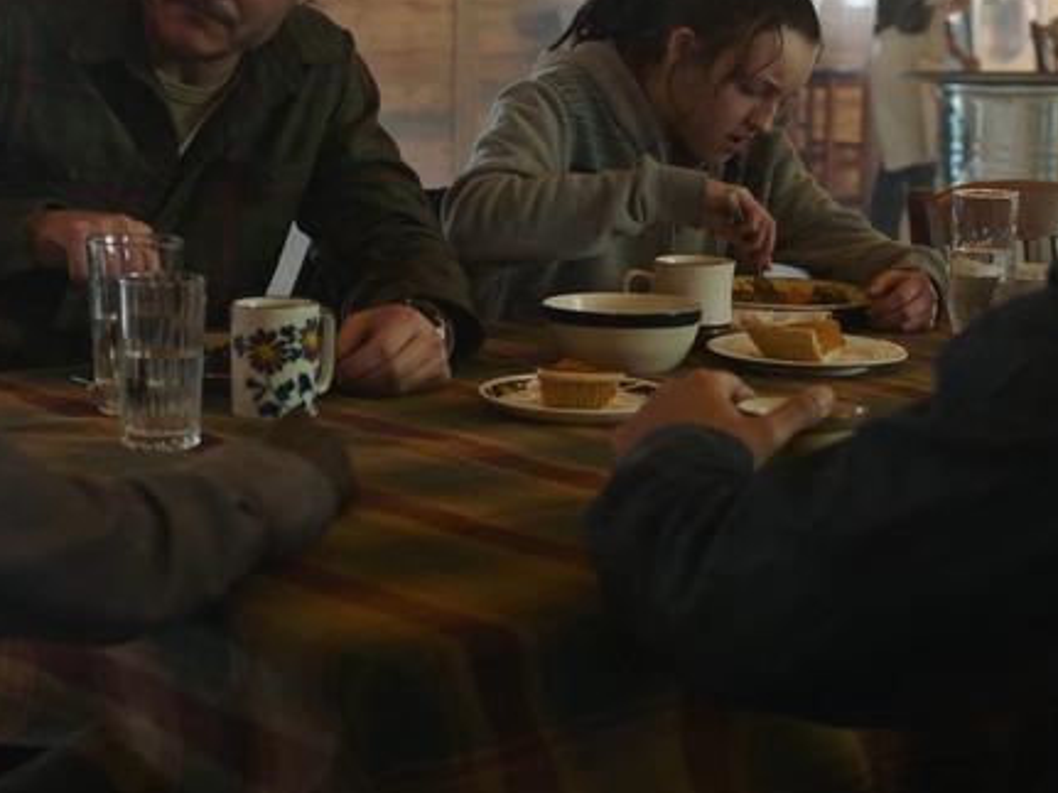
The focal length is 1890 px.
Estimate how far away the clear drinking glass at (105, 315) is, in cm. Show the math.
Endpoints: (106, 232), (117, 412)
True size ≈ 17.8 cm
Apparent size = sqrt((117 - 106)^2 + (412 - 232)^2) = 180 px
Distance from the camera = focal length * true size / apparent size = 1890 * 17.8 / 180 = 186.9 cm
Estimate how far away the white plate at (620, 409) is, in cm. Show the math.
Endpoints: (478, 395), (647, 400)
True size ≈ 17.0 cm
Apparent size = sqrt((647 - 478)^2 + (400 - 395)^2) = 169 px
Distance from the camera = focal length * true size / apparent size = 1890 * 17.0 / 169 = 190.1 cm
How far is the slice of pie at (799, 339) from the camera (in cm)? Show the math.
Endpoints: (748, 338), (842, 334)
True size ≈ 10.7 cm
Apparent size = sqrt((842 - 748)^2 + (338 - 334)^2) = 94 px
Distance from the camera = focal length * true size / apparent size = 1890 * 10.7 / 94 = 215.1 cm
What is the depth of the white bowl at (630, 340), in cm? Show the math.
Endpoints: (539, 313), (700, 329)
True size ≈ 17.4 cm
Apparent size = sqrt((700 - 539)^2 + (329 - 313)^2) = 162 px
Distance from the camera = focal length * true size / apparent size = 1890 * 17.4 / 162 = 203.0 cm
